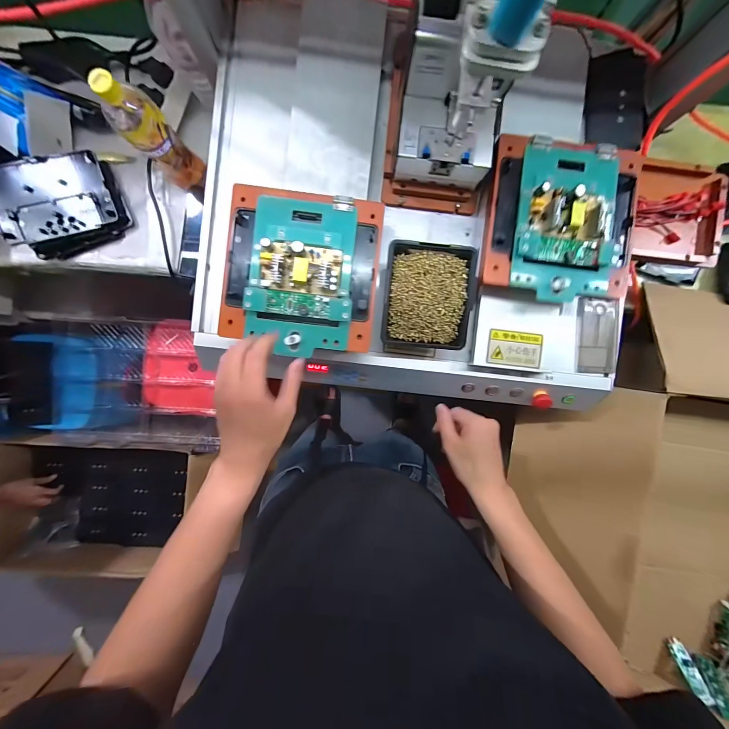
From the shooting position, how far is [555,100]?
48.2 cm

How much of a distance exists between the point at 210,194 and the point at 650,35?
0.707 m

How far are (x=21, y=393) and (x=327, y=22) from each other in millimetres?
1155

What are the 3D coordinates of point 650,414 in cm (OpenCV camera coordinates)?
(50.4, 8.8, 56.3)

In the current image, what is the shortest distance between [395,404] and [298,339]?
994mm

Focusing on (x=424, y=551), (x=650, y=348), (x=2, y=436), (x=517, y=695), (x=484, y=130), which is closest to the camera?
(x=517, y=695)

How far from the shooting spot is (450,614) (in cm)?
29.7

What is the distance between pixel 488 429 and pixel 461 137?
1.246 ft

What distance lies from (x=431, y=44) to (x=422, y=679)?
619mm

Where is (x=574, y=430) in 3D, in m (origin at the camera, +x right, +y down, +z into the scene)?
(0.451, 0.142, 0.687)

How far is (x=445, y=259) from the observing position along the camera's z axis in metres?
0.439

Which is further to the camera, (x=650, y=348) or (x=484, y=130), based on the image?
(x=650, y=348)

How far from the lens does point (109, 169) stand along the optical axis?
0.593 meters

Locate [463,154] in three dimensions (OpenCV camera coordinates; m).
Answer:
(0.126, -0.267, 0.408)

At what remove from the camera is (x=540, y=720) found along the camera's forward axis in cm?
23.6

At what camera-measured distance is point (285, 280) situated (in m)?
0.410

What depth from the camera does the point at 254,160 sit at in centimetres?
46.5

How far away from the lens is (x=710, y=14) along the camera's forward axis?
41.7 centimetres

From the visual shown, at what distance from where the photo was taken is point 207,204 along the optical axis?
0.473 metres

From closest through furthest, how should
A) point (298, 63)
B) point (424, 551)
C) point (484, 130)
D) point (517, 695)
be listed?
point (517, 695)
point (424, 551)
point (484, 130)
point (298, 63)

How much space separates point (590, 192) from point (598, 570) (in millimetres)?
638

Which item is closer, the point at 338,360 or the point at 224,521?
the point at 224,521

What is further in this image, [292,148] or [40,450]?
[40,450]
